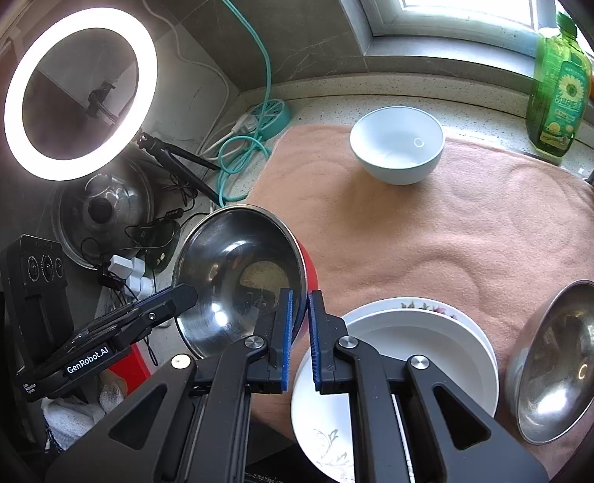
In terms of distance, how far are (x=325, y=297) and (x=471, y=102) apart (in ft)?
1.380

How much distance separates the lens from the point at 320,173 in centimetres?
32.5

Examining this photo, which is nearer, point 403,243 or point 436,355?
point 436,355

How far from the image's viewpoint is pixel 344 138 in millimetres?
331

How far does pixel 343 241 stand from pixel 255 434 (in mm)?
284

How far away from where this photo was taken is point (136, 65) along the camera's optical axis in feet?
0.702

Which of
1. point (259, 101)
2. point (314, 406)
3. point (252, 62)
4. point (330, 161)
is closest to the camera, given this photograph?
point (314, 406)

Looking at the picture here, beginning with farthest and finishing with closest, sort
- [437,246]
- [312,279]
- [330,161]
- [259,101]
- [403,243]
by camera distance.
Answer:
[259,101] > [330,161] > [403,243] > [437,246] > [312,279]

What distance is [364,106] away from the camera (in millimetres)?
388

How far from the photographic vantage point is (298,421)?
0.563ft

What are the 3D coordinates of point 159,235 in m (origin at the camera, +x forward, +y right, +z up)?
(0.503, -0.333, 0.013)

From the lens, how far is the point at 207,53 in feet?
1.364

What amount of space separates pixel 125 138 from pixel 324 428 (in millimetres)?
468

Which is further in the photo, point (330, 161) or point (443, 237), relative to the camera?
point (330, 161)

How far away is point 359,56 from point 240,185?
0.349 meters

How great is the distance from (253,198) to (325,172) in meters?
0.118

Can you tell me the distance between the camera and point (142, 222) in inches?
20.78

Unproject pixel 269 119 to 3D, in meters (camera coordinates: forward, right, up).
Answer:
(0.449, -0.057, 0.259)

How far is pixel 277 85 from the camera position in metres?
0.470

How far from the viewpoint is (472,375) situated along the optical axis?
0.127m

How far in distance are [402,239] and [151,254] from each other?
0.529m

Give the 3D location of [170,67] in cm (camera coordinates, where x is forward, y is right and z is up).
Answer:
(36.1, -28.5, 38.8)

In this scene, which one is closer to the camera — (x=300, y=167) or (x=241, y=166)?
(x=300, y=167)
